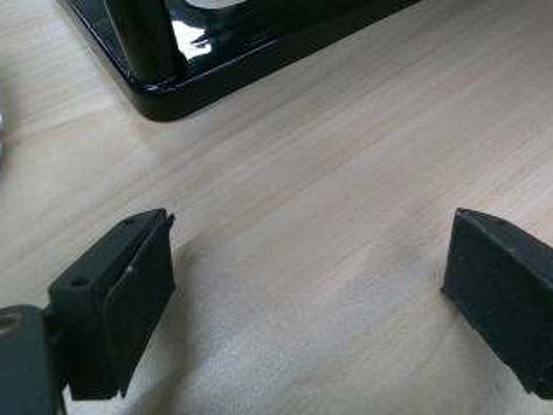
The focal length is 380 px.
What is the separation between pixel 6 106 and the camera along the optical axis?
13.5cm

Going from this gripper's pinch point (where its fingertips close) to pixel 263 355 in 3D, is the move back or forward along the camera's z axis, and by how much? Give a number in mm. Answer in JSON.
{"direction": "back", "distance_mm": 18}

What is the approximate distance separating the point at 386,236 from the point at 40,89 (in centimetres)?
13.5

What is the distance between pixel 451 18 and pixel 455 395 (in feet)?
0.492

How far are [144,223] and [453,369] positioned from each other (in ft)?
0.272

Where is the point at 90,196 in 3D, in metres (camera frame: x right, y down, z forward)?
(-0.059, -0.004, 0.117)

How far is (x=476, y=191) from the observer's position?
11.9 centimetres

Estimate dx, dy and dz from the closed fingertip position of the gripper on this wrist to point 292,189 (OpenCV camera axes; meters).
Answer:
(-0.004, -0.013, 0.006)

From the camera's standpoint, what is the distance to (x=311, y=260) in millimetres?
108

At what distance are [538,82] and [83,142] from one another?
0.555 ft

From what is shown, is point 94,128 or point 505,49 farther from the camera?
point 505,49

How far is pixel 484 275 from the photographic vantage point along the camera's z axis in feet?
0.252

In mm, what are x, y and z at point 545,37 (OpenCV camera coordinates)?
(112, -71, 157)

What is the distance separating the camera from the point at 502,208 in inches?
4.59

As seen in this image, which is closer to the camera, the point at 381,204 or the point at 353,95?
the point at 381,204

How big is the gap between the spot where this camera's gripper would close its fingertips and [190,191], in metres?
0.038

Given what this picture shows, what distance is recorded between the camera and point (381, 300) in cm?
10.2

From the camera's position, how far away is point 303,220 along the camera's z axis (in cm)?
11.4

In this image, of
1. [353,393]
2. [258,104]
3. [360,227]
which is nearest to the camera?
[353,393]

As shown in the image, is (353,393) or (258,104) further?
(258,104)

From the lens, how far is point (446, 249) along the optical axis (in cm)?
11.0

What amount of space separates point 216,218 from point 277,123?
0.137ft

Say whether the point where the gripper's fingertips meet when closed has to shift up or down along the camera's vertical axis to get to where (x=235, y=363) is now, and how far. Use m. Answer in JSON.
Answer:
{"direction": "down", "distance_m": 0.032}

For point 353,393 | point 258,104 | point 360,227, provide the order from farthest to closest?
point 258,104 > point 360,227 > point 353,393

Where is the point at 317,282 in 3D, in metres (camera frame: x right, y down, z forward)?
(0.011, 0.021, 0.105)

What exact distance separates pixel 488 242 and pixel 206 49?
10.8 cm

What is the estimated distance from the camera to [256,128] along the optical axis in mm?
131
